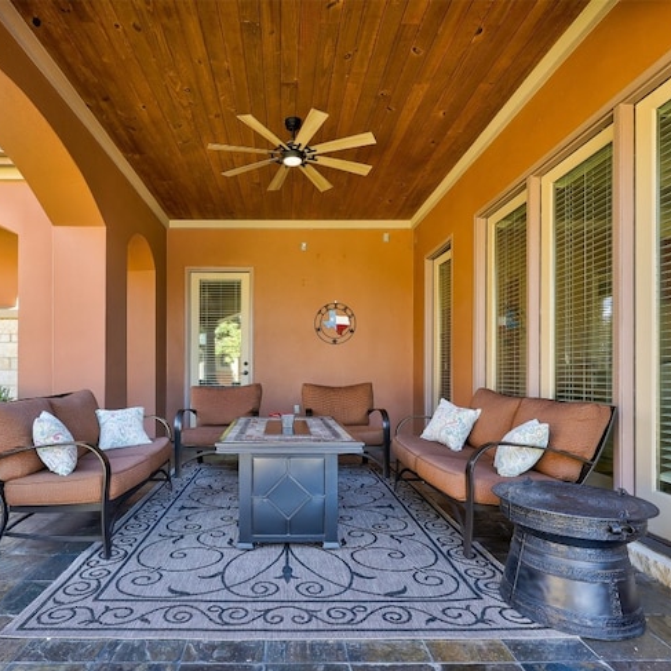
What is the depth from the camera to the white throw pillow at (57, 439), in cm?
273.8
